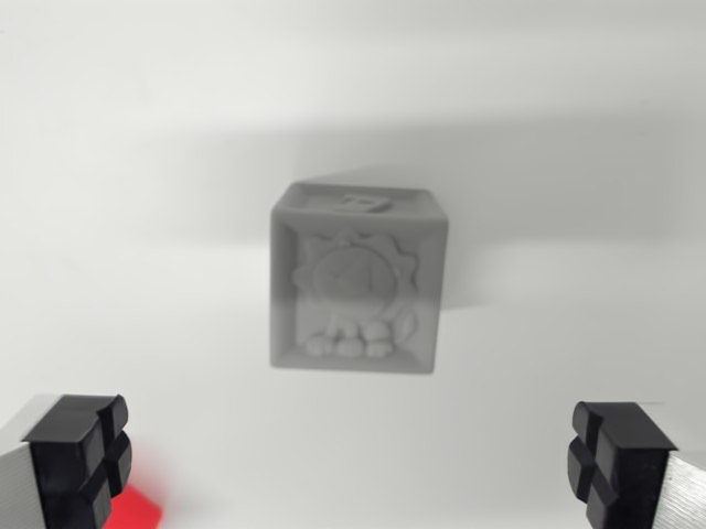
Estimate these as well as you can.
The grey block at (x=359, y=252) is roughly 5.4 cm across.
